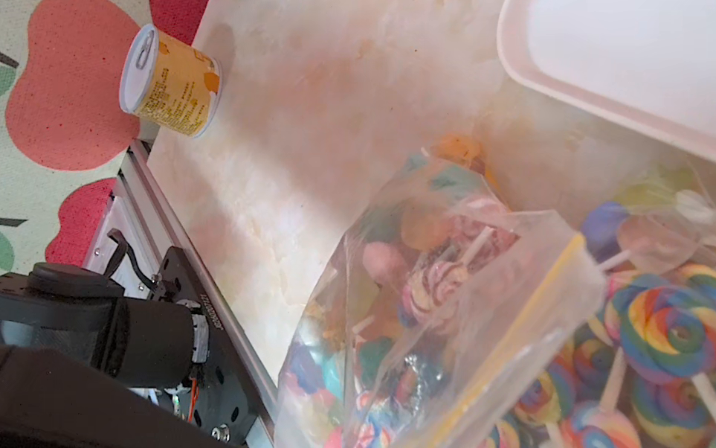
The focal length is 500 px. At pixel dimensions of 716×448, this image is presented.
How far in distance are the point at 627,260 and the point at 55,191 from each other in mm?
629

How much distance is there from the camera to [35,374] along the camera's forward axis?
0.103m

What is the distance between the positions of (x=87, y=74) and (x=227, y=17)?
186mm

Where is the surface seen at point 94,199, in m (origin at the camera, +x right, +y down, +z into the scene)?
(-0.322, -0.025, 0.631)

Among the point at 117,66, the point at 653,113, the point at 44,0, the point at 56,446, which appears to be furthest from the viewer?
the point at 117,66

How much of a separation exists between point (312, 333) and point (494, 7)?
180 mm

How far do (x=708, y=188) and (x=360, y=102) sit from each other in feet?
0.668

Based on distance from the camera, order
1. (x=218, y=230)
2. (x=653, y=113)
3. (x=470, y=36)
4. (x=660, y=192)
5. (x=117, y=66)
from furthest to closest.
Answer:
(x=117, y=66), (x=218, y=230), (x=470, y=36), (x=653, y=113), (x=660, y=192)

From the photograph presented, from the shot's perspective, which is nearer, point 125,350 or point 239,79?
point 125,350

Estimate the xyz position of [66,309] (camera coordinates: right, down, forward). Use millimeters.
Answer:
(-174, 49, 302)

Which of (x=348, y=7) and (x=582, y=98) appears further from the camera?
(x=348, y=7)

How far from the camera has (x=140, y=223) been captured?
0.548m

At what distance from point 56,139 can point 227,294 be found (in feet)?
1.087

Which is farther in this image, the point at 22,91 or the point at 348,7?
the point at 22,91

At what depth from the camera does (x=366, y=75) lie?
32.9 centimetres

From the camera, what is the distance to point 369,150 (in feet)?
1.015

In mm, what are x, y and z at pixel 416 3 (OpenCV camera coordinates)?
(36, -120, 310)

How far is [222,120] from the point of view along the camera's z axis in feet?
1.505

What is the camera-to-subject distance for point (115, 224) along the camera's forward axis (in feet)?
1.942

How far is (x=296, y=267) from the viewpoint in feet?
1.096

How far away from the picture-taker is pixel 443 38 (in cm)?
28.6

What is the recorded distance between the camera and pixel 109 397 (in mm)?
106

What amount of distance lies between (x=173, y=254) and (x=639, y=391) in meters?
0.395
